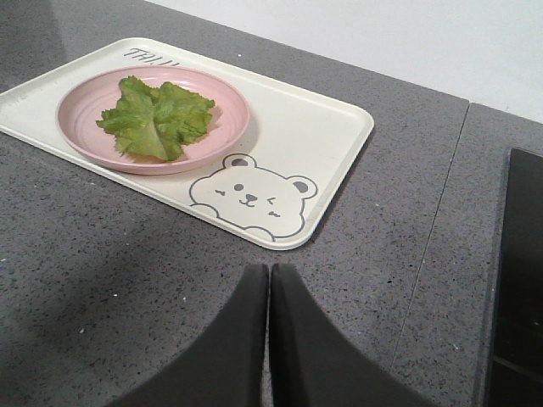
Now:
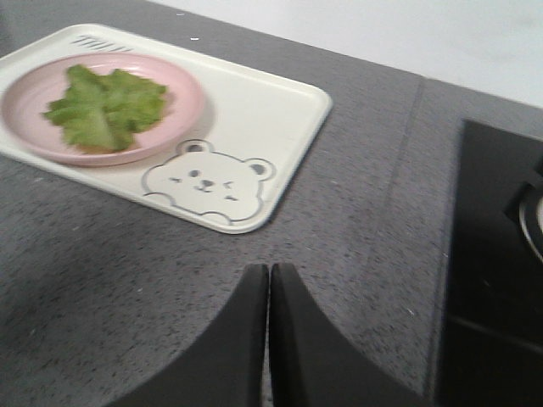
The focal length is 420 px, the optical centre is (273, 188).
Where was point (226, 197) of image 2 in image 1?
[269, 213]
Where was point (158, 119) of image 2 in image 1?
[205, 132]
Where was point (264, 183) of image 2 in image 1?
[306, 201]
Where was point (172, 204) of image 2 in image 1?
[217, 216]
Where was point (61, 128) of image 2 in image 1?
[114, 136]
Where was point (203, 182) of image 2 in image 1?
[247, 197]
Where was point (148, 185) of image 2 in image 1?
[194, 196]
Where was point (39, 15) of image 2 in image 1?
[95, 26]
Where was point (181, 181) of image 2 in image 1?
[226, 193]
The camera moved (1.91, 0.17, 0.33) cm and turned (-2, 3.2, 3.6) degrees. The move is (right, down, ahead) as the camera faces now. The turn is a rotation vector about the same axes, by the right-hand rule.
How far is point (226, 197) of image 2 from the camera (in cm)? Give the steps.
Same point in image 1: (269, 213)
Lens distortion: small
Corrected for the turn = (269, 213) rotated by (2, -3.2, -3.6) degrees = (247, 199)
Parallax in x = 247 - 226 = 21 px
Pixels from centre = 247 - 273 = -26 px
Depth = (focal length × move right - pixels from centre × move ahead) / parallax = (420 × 1.91 - (-26) × 0.33) / 21 = (802.2 - (-8.58)) / 21 = 810.78 / 21 = 38.6 cm
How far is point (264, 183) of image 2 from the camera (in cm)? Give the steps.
Same point in image 1: (306, 201)
Lens distortion: small
Corrected for the turn = (306, 201) rotated by (2, -3.2, -3.6) degrees = (283, 185)
Parallax in x = 283 - 264 = 19 px
Pixels from centre = 283 - 273 = 10 px
Depth = (focal length × move right - pixels from centre × move ahead) / parallax = (420 × 1.91 - 10 × 0.33) / 19 = (802.2 - 3.3) / 19 = 798.9 / 19 = 42.0 cm
